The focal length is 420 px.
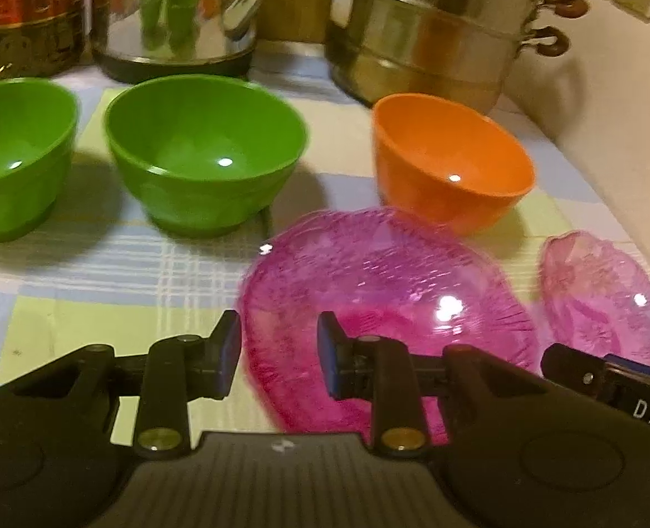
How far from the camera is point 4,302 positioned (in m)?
0.216

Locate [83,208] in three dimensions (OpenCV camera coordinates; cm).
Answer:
(-19.3, -4.2, 29.1)

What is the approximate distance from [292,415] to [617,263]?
35.1 centimetres

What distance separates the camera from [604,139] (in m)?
0.483

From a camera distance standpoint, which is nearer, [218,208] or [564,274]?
[218,208]

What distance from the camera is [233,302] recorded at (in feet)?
0.894

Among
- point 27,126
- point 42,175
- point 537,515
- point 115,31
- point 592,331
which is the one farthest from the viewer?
point 115,31

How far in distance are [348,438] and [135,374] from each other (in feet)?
0.182

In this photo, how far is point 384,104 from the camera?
33.9 cm

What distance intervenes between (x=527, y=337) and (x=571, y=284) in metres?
0.143

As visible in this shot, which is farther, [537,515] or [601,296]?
[601,296]

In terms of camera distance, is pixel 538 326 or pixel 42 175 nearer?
pixel 42 175

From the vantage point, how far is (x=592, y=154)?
0.509 m

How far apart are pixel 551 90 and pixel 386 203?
460 mm

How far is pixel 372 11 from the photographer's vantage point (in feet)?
1.316

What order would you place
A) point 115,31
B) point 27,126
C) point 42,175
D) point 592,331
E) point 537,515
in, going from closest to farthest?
point 537,515
point 42,175
point 27,126
point 592,331
point 115,31

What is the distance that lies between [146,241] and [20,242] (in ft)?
0.334

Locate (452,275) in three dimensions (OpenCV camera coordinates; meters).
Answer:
(0.090, 0.009, 0.285)

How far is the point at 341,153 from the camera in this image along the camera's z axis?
41.2cm

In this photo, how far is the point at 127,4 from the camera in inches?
14.13

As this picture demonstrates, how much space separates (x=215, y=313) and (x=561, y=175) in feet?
1.608

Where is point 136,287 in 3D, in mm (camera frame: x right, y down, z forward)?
(-126, 18, 259)

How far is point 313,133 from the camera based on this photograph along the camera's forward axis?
1.406 feet
